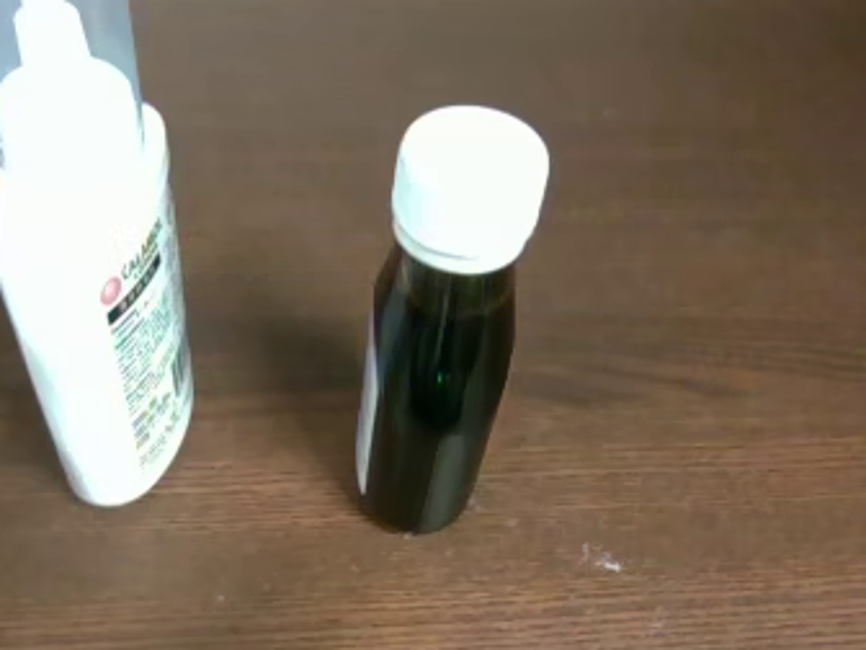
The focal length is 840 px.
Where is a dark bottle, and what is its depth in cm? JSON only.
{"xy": [472, 168], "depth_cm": 16.3}
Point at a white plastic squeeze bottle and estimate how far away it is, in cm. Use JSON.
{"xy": [78, 217], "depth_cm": 16.8}
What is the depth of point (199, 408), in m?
0.263
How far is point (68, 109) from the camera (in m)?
0.159
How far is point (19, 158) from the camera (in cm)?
16.3
